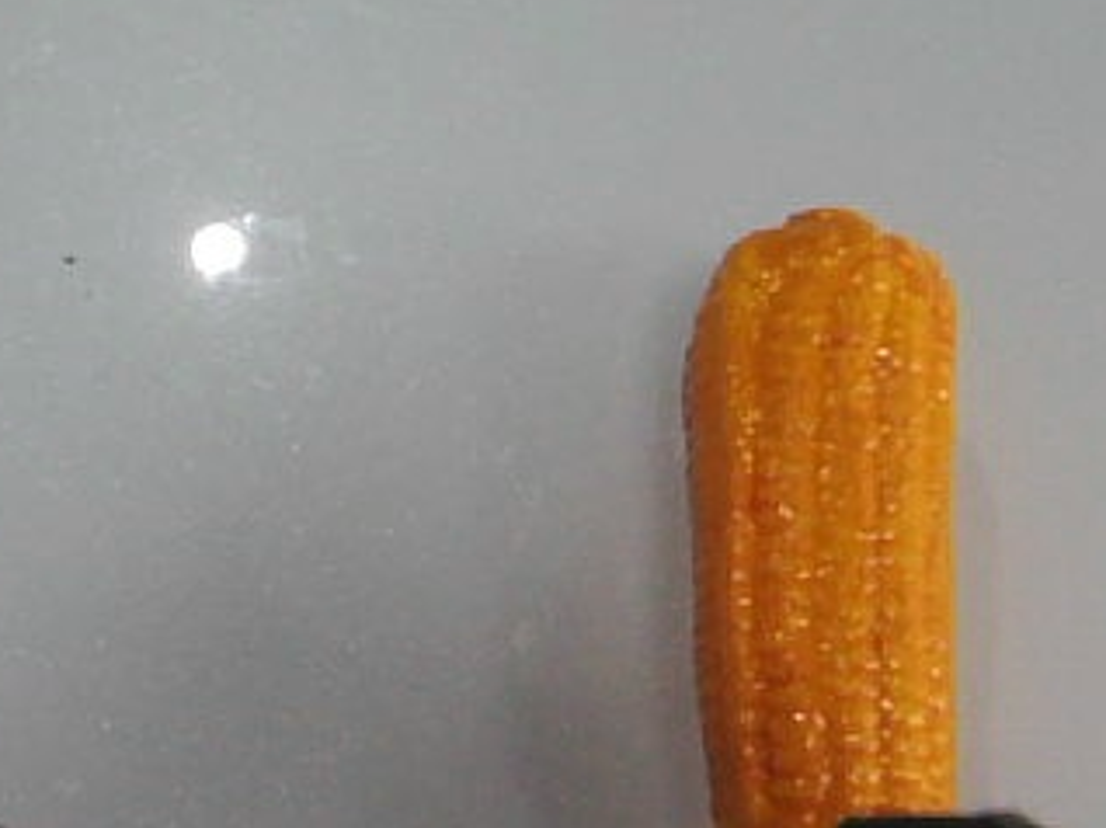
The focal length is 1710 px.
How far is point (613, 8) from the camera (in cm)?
37.5
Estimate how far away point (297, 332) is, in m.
0.352
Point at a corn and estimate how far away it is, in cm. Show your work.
Location: (822, 356)
Edges: (697, 598), (954, 598)
Size in pixels = 954 - 697 = 257 px
Real size ≈ 4.1 cm
Distance = focal length · real size / size in pixels = 1710 · 4.1 / 257 = 27.3 cm
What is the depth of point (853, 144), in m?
0.355
